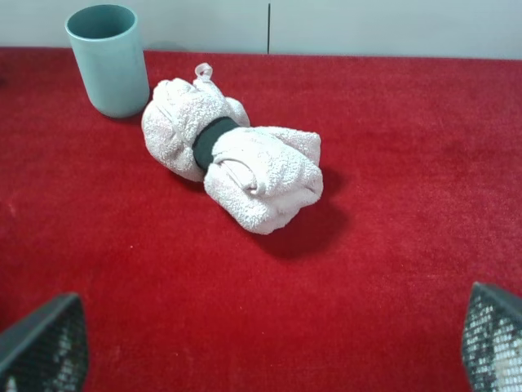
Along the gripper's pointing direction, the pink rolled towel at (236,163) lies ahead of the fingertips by 12 inches.
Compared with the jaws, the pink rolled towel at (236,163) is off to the left.
